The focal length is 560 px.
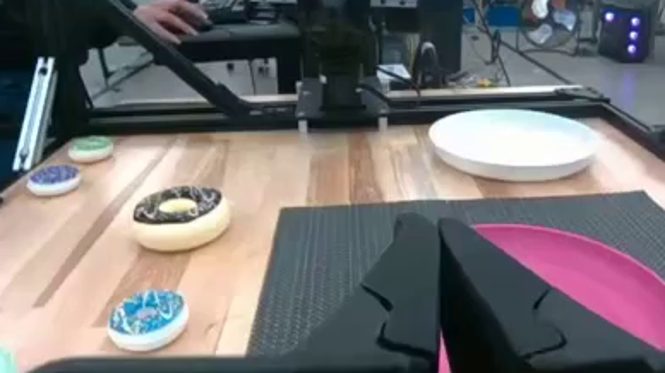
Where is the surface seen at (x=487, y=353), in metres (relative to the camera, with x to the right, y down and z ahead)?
(0.020, 0.021, 0.072)

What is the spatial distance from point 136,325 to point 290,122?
1.405 ft

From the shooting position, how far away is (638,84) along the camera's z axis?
10.872 feet

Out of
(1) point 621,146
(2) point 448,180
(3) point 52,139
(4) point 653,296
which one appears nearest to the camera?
(4) point 653,296

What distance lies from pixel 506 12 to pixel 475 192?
11.136 ft

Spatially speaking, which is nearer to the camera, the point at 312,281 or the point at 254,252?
the point at 312,281

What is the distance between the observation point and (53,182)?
2.010ft

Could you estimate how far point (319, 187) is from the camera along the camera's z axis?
580 millimetres

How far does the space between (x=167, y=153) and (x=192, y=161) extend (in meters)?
0.048

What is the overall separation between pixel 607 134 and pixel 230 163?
0.471 m

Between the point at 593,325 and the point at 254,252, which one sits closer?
the point at 593,325

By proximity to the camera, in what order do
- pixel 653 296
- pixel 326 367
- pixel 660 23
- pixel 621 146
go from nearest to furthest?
1. pixel 326 367
2. pixel 653 296
3. pixel 621 146
4. pixel 660 23

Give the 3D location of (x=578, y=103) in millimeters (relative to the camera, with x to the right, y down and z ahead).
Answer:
(350, -118, 761)

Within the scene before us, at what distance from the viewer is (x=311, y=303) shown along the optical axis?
0.404 metres

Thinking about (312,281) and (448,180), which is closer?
(312,281)

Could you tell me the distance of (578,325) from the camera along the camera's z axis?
0.064 metres

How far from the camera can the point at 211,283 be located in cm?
43.5

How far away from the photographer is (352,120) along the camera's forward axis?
740mm

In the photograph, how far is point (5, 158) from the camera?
75.0 centimetres

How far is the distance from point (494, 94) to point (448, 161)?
0.253m

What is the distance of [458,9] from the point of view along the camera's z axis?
5.759ft

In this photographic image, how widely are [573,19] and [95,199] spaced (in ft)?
12.232

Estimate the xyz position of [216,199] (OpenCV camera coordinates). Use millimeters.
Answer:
(-99, 10, 500)
